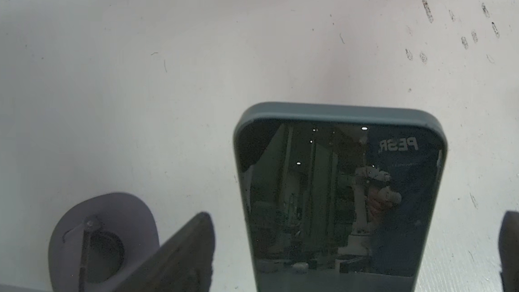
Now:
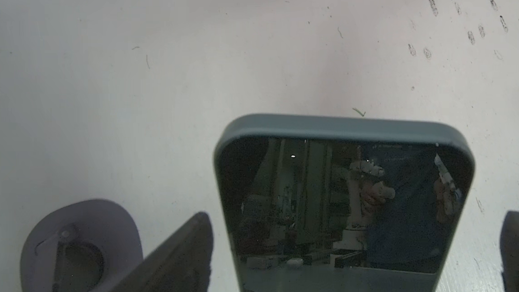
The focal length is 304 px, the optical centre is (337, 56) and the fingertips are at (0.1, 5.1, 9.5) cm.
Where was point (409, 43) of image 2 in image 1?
[406, 48]
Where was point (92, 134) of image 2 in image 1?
[114, 132]
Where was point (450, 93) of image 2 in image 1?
[445, 95]
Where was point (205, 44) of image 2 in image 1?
[216, 49]
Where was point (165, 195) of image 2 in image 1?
[180, 189]
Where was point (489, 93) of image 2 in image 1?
[482, 95]
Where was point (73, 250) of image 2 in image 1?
[97, 239]
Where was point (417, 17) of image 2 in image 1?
[413, 24]
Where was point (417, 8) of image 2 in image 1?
[413, 16]
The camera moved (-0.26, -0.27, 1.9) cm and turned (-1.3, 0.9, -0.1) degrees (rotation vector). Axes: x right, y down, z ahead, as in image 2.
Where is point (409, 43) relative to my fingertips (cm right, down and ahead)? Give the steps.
In image 1: (406, 48)
Lens distortion: small
With the camera's turn undone = (406, 48) rotated by (1.3, -0.9, 0.1) degrees = (401, 41)
Shift in x = 401 - 409 = -8 px, too small to triangulate
Estimated depth: about 25.6 cm
Right of the camera = (x - centre x) * depth / focal length = (409 - 337) * 25.6 / 304 = 6.1 cm
Down from the camera = (y - centre y) * depth / focal length = (43 - 56) * 25.6 / 304 = -1.1 cm
Offset = (right, down, depth) - fingertips = (6.1, -1.1, 25.6) - (0.1, 5.1, 9.5) = (6.0, -6.2, 16.1) cm
Between the fingers? no
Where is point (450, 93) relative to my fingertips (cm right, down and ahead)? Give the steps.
In image 1: (445, 95)
Lens distortion: small
With the camera's turn undone = (445, 95) rotated by (1.3, -0.9, 0.1) degrees = (439, 88)
Shift in x = 439 - 450 = -11 px
Pixels from centre = 439 - 337 = 102 px
Depth = (focal length * move right - pixels from centre * move ahead) / shift = (304 * (-0.26) - 102 * 1.9) / (-11) = (-79.04 - 193.8) / (-11) = -272.84 / (-11) = 24.8 cm
Right of the camera: about 9.1 cm
Down from the camera: about 2.8 cm
Offset = (right, down, depth) - fingertips = (9.1, 2.8, 24.8) - (0.1, 5.1, 9.5) = (9.0, -2.3, 15.3) cm
Between the fingers? no
